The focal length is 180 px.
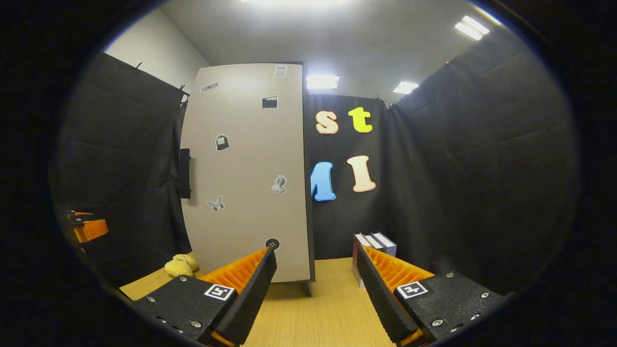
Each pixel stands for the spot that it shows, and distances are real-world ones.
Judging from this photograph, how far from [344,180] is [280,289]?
0.821 meters

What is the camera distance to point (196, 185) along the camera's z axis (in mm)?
351

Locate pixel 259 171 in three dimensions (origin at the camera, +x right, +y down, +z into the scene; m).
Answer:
(-0.116, -0.005, 0.396)

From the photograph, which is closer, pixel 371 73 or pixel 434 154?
pixel 434 154

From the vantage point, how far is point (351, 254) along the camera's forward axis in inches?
37.49

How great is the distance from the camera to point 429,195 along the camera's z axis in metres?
0.774

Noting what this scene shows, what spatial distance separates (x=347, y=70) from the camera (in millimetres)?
2397

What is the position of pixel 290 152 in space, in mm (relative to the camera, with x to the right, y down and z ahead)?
(-45, -60, 422)

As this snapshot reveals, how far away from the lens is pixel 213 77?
36.6cm

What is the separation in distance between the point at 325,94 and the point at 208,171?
1.312 metres

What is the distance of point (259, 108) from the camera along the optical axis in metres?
0.399

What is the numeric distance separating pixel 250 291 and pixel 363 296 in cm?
58.7

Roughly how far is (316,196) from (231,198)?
0.748 metres

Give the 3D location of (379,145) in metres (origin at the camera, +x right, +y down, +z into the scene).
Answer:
(0.531, -0.235, 1.198)

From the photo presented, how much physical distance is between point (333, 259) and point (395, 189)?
0.625m

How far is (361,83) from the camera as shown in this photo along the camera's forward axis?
2.820 m

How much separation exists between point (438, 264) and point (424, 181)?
535 millimetres

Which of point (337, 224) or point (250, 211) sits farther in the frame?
point (337, 224)

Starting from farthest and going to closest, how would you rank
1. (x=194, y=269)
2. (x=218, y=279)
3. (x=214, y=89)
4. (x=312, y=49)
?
(x=312, y=49) > (x=194, y=269) > (x=214, y=89) > (x=218, y=279)

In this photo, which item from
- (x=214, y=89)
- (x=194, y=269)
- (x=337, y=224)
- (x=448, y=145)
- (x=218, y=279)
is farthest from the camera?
(x=337, y=224)

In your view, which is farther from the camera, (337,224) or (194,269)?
(337,224)

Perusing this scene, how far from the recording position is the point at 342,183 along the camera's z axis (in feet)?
3.611

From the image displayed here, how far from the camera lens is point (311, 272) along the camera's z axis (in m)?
0.409
